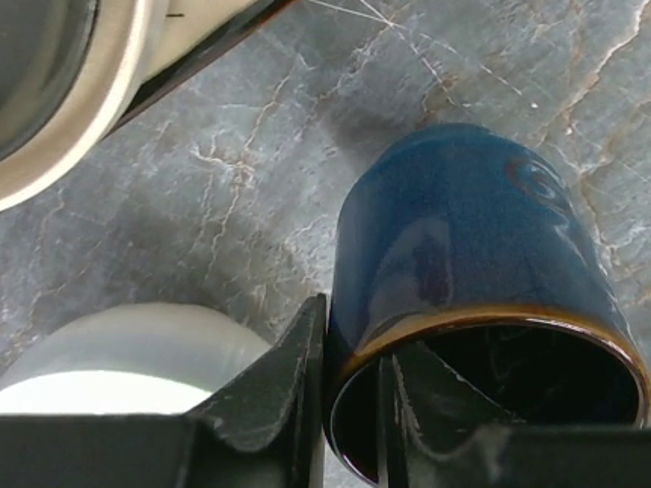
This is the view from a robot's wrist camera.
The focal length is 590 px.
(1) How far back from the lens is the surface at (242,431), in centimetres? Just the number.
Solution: 7.0
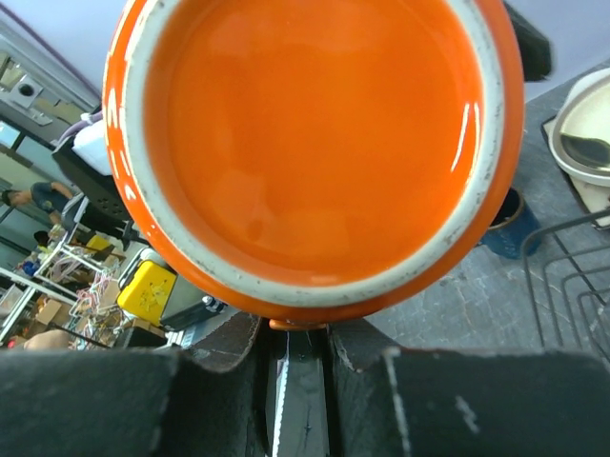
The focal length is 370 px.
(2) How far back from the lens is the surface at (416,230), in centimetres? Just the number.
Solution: 7.4
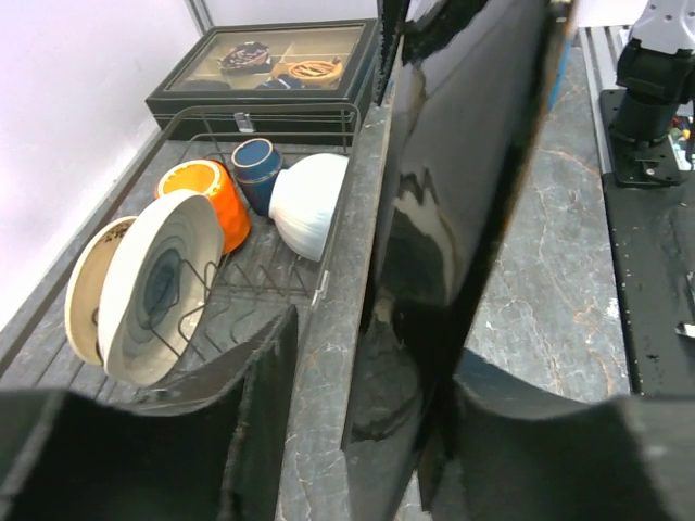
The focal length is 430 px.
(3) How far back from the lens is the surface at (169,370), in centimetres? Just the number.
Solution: 44.8
